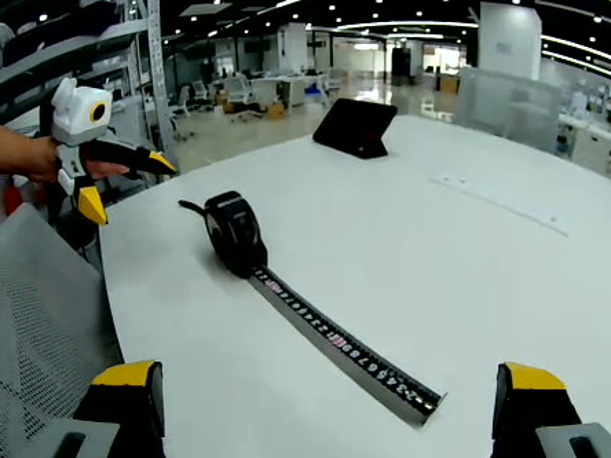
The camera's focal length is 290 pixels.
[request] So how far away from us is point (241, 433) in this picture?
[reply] 176 mm
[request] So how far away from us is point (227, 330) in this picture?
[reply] 265 mm
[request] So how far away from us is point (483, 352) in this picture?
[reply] 209 mm
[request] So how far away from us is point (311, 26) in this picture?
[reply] 4909 mm
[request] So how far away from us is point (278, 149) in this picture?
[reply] 711 mm
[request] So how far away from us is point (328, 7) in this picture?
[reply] 4716 mm
